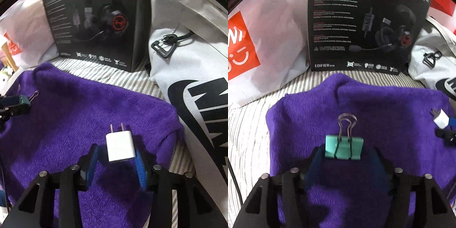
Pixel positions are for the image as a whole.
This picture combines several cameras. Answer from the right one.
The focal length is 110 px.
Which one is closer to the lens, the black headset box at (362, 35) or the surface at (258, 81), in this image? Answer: the surface at (258, 81)
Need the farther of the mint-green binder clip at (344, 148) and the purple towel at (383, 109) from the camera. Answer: the purple towel
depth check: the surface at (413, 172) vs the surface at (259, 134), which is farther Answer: the surface at (259, 134)
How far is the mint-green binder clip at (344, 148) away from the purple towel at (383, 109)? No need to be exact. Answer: approx. 0.09 m
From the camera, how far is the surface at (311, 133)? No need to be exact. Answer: approx. 0.13 m
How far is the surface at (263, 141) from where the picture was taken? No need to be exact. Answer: approx. 0.13 m
